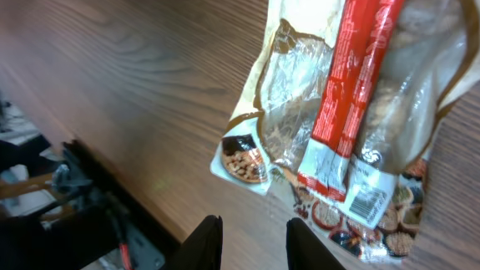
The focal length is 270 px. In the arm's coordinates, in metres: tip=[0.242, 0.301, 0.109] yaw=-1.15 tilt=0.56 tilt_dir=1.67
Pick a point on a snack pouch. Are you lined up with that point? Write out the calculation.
Snack pouch: at (460, 28)
Going straight down, the gripper lands at: (325, 160)
Offset right in the picture ≈ 0.056 m
Offset up in the picture ≈ 0.074 m
Picture right, in the arm's axes = (cos(yaw), sin(yaw)) = (cos(-1.15), sin(-1.15)) = (0.408, -0.913)
Picture up, in the arm's axes = (-sin(yaw), cos(yaw)) = (0.913, 0.408)
Move = offset right × picture right + offset up × picture up = 0.056 × (0.408, -0.913) + 0.074 × (0.913, 0.408) = (0.090, -0.021) m
New position = tip + move = (0.242, 0.301) + (0.090, -0.021) = (0.332, 0.280) m
Length of the move = √(0.090² + (-0.021)²) = 0.092 m
Lined up (within 0.02 m)? 0.092 ≥ 0.02, so no
